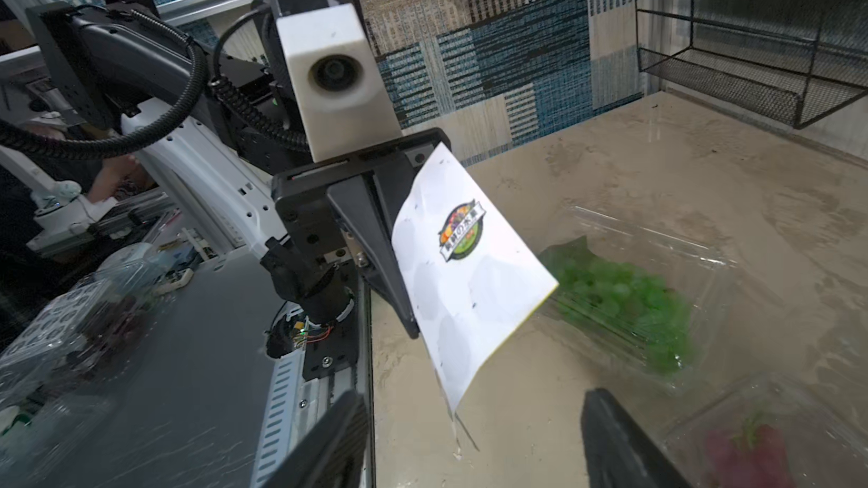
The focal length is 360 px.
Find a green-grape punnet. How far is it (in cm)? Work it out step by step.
Position in the image: (620, 293)
Edge pixels: (599, 334), (637, 268)
Size in pixels = sqrt((637 - 599)^2 + (334 - 268)^2) = 76 px
Real size: about 8.0 cm
Depth = focal length * real size / size in pixels = 360 * 8.0 / 76 = 37.9 cm
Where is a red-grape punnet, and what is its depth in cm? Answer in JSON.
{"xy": [768, 452], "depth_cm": 26.5}
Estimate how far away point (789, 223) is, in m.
0.451
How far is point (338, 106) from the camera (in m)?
0.156
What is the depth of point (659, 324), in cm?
35.3
